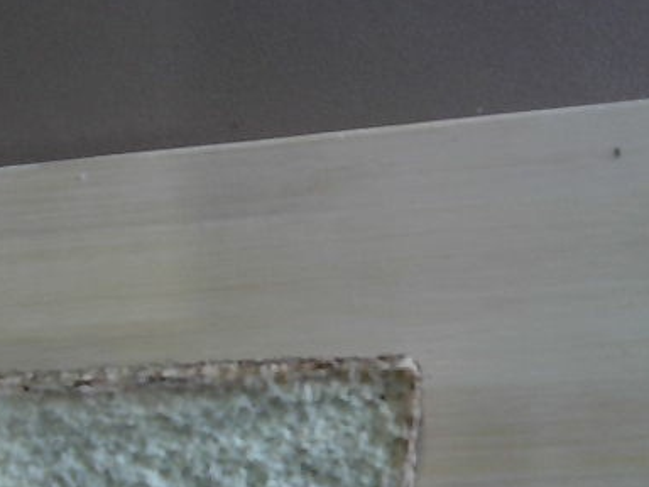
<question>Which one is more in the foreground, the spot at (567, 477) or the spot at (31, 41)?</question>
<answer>The spot at (567, 477) sits closer.</answer>
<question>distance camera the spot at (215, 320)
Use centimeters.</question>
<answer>Estimated at 16.3 cm.</answer>
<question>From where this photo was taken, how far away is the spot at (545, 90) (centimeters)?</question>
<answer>About 16.9 cm from the camera.</answer>
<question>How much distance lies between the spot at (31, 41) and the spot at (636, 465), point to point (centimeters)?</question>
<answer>Around 16.0 cm, point to point.</answer>
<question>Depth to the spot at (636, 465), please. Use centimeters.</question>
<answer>It's about 15.2 cm away.</answer>
